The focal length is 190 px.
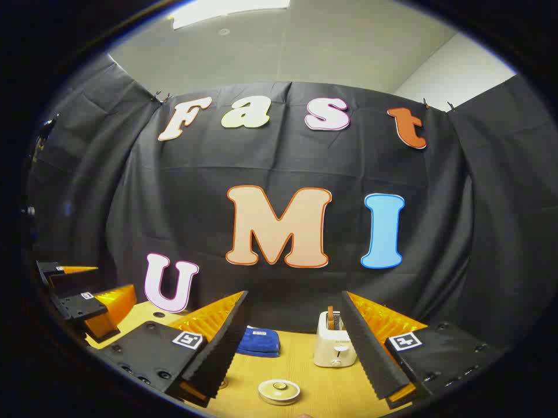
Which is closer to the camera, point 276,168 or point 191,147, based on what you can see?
point 276,168

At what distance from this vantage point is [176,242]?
0.709 m

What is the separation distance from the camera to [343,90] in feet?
2.756

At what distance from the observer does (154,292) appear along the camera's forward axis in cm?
63.1

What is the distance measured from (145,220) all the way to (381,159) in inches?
44.41

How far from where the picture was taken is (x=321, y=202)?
667 millimetres

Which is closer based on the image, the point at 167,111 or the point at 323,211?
the point at 323,211

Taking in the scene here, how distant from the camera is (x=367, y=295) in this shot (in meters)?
0.577

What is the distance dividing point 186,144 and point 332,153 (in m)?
0.696

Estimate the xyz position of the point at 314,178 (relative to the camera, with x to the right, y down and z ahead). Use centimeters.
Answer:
(13.5, -13.3, 69.5)

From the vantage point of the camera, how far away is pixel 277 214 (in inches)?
26.85

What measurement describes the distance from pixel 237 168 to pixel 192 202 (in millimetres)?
247

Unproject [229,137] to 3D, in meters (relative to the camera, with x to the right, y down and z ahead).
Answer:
(-0.234, -0.370, 0.780)

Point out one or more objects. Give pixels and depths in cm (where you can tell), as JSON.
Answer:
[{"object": "toaster", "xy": [333, 345], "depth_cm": 33.9}, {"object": "teacup lid", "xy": [279, 391]}, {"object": "blue cloth", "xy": [258, 342], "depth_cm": 48.1}, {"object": "table", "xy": [311, 395]}]

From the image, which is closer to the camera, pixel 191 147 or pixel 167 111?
pixel 191 147

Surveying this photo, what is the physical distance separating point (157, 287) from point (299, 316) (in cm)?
64.0

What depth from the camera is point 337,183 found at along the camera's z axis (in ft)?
2.229

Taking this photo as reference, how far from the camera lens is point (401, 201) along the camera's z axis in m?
0.615
